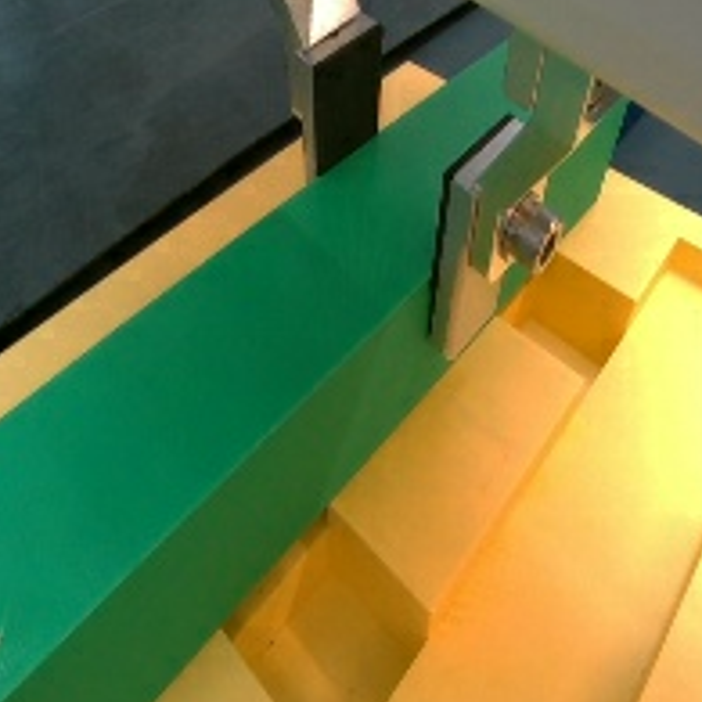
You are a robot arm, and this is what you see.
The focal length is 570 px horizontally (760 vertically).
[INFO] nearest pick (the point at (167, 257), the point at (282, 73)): The point at (167, 257)
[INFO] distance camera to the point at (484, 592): 134 millimetres
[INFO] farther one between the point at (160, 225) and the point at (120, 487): The point at (160, 225)
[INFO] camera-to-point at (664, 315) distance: 183 millimetres
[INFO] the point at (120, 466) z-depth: 99 millimetres
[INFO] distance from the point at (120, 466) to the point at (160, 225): 204 millimetres
